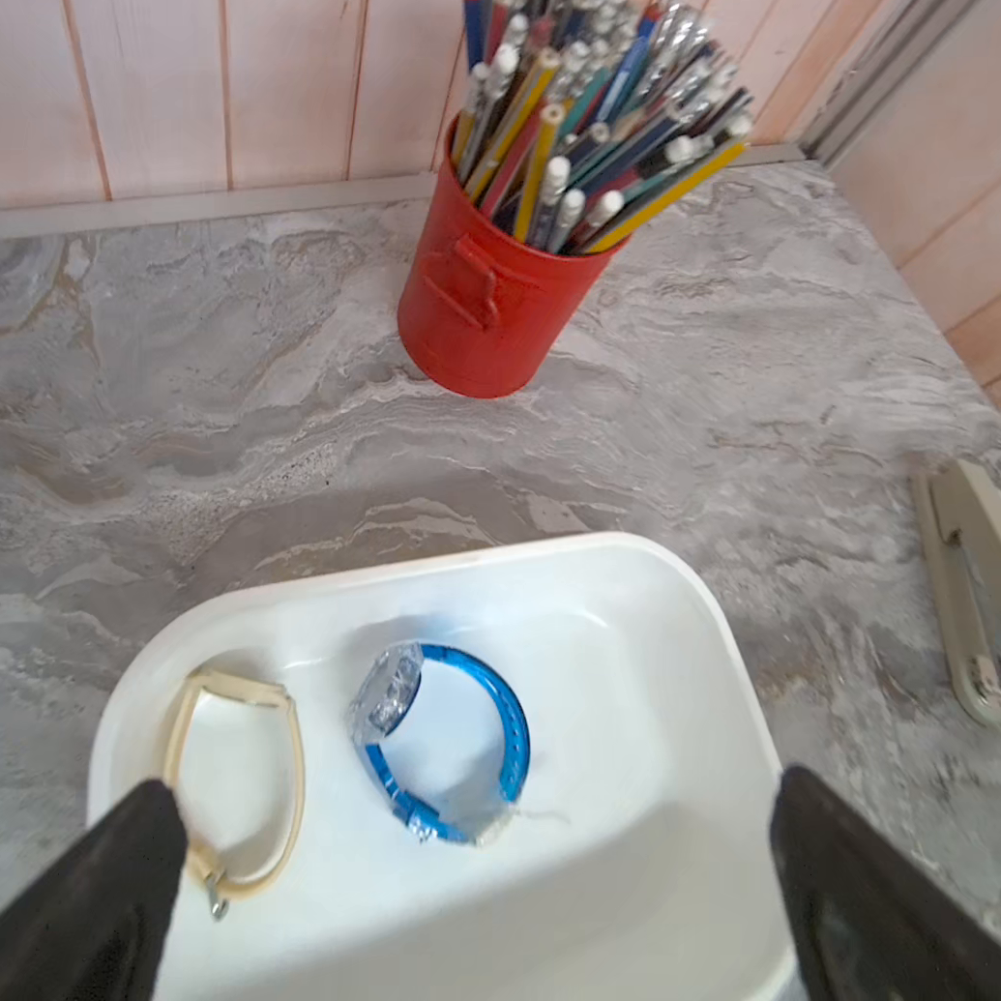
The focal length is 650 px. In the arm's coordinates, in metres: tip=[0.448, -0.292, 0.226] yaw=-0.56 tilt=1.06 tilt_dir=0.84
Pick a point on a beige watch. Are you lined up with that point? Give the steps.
Beige watch: at (293, 773)
Where the gripper would land if lowered straight down: (329, 846)
Offset right in the picture ≈ -0.017 m
Offset up in the picture ≈ 0.024 m
Picture right, in the arm's axes = (cos(yaw), sin(yaw)) = (cos(-0.56), sin(-0.56)) = (0.847, -0.531)
Picture up, in the arm's axes = (-sin(yaw), cos(yaw)) = (0.531, 0.847)
Move = offset right × picture right + offset up × picture up = -0.017 × (0.847, -0.531) + 0.024 × (0.531, 0.847) = (-0.002, 0.029) m
Target = tip + move = (0.448, -0.292) + (-0.002, 0.029) = (0.446, -0.263) m
Length of the move = √((-0.002)² + 0.029²) = 0.029 m
Lined up (within 0.02 m)? 0.029 ≥ 0.02, so no
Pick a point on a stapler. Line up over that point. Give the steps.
Stapler: at (992, 595)
Where the gripper would land if lowered straight down: (329, 846)
Offset right in the picture ≈ 0.365 m
Offset up in the picture ≈ 0.119 m
Picture right, in the arm's axes = (cos(yaw), sin(yaw)) = (cos(-0.56), sin(-0.56)) = (0.847, -0.531)
Picture up, in the arm's axes = (-sin(yaw), cos(yaw)) = (0.531, 0.847)
Move = offset right × picture right + offset up × picture up = 0.365 × (0.847, -0.531) + 0.119 × (0.531, 0.847) = (0.372, -0.093) m
Target = tip + move = (0.448, -0.292) + (0.372, -0.093) = (0.820, -0.385) m
Length of the move = √(0.372² + (-0.093)²) = 0.383 m
Lined up before the move (within 0.02 m)? 0.383 ≥ 0.02, so no
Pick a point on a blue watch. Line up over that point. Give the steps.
Blue watch: at (512, 725)
Where the gripper would land if lowered straight down: (329, 846)
Offset right in the picture ≈ 0.071 m
Offset up in the picture ≈ 0.042 m
Picture right, in the arm's axes = (cos(yaw), sin(yaw)) = (cos(-0.56), sin(-0.56)) = (0.847, -0.531)
Picture up, in the arm's axes = (-sin(yaw), cos(yaw)) = (0.531, 0.847)
Move = offset right × picture right + offset up × picture up = 0.071 × (0.847, -0.531) + 0.042 × (0.531, 0.847) = (0.082, -0.002) m
Target = tip + move = (0.448, -0.292) + (0.082, -0.002) = (0.530, -0.294) m
Length of the move = √(0.082² + (-0.002)²) = 0.082 m
Lined up before the move (within 0.02 m)? 0.082 ≥ 0.02, so no
